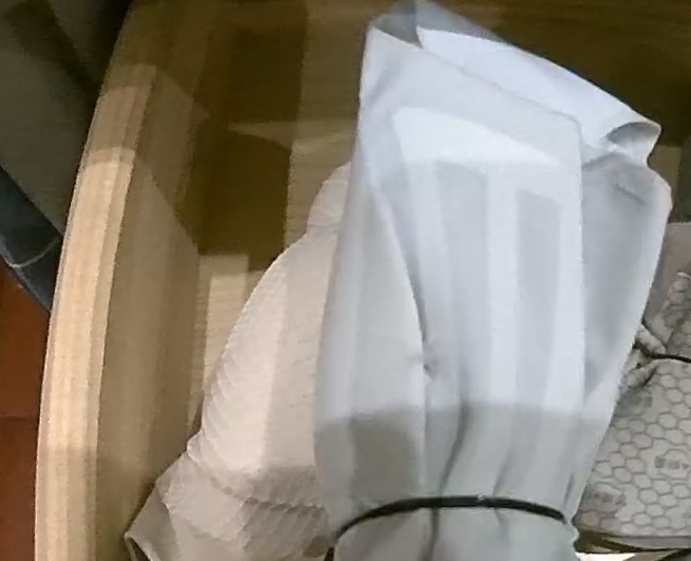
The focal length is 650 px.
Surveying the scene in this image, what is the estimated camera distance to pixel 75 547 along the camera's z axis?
0.122 metres

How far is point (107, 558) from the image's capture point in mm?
129

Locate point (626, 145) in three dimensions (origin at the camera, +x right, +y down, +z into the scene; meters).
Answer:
(0.051, -0.027, 0.112)

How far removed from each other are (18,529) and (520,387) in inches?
21.83

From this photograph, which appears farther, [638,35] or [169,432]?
[638,35]

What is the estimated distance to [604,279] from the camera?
0.098 m

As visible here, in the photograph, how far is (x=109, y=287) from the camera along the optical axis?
14.6 centimetres

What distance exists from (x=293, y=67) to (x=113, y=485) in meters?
0.179

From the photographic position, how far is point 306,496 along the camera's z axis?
0.141 metres

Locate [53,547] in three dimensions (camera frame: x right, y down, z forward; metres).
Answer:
(-0.065, 0.054, 0.122)

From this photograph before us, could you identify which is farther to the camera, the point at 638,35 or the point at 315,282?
the point at 638,35

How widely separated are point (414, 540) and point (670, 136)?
0.724 feet

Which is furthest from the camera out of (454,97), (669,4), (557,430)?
(669,4)

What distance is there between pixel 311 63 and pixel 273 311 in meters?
0.138

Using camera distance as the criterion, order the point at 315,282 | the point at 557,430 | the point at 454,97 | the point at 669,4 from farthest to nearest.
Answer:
the point at 669,4 > the point at 315,282 > the point at 454,97 > the point at 557,430

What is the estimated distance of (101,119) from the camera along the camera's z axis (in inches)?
6.40

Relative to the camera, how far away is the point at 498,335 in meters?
0.091

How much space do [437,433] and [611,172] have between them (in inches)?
2.18

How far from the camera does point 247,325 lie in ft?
0.517

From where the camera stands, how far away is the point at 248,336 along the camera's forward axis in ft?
0.509

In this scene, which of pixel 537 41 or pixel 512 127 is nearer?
pixel 512 127

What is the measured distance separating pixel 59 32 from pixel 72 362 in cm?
9.4

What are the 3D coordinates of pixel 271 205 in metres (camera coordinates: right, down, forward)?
(-0.027, -0.027, 0.231)
